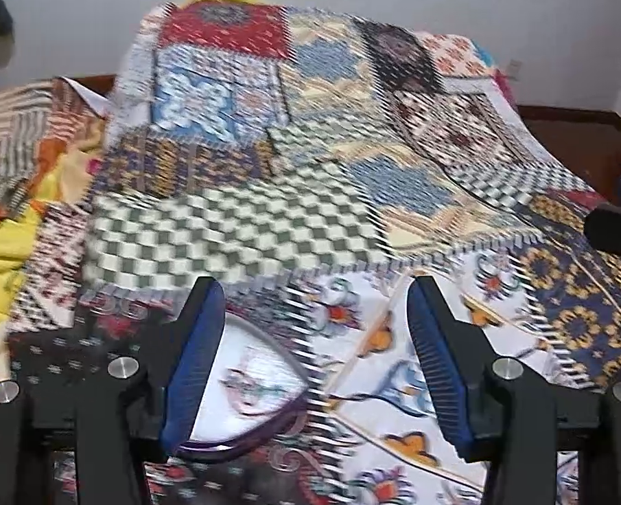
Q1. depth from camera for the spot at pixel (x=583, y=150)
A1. I'd say 166.6 centimetres.

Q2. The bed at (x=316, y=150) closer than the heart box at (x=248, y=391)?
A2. No

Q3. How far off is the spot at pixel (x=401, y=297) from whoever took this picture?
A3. Around 31.4 centimetres.

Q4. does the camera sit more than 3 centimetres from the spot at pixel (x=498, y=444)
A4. Yes

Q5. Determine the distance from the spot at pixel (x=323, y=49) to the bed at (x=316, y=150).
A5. I get 31.7 centimetres.

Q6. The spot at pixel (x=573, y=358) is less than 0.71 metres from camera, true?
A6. Yes

